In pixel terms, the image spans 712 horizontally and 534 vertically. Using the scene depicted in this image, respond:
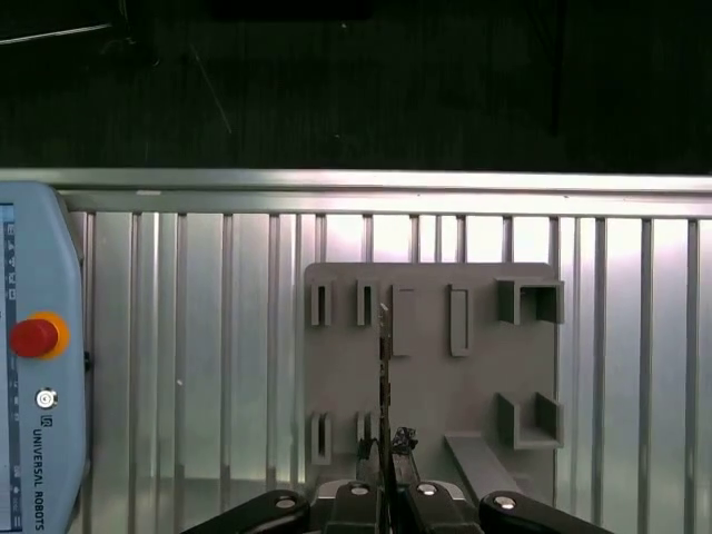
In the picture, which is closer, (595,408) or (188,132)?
(595,408)

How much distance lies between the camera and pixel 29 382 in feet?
1.122

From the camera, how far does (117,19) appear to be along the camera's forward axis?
1.151m

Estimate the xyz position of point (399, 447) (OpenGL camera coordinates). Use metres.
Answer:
(0.016, -0.061, -0.153)

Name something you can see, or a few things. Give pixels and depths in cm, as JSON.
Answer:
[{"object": "teach pendant", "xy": [33, 368], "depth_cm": 34.2}, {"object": "grey slotted holder", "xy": [428, 389], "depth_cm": 36.6}]

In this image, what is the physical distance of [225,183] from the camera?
1.223ft

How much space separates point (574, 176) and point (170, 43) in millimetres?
1168

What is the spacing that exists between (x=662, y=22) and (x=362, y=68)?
0.812m

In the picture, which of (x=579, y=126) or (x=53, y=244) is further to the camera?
(x=579, y=126)

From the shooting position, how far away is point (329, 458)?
343 mm

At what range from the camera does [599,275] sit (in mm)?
374

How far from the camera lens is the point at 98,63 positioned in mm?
1164

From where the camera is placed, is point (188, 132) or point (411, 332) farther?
point (188, 132)

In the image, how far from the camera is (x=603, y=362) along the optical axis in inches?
14.60

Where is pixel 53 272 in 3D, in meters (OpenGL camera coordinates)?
(-0.235, 0.001, -0.341)

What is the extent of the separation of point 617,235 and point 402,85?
91.5 cm

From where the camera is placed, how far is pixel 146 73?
116.4 centimetres

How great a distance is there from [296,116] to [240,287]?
2.924 ft
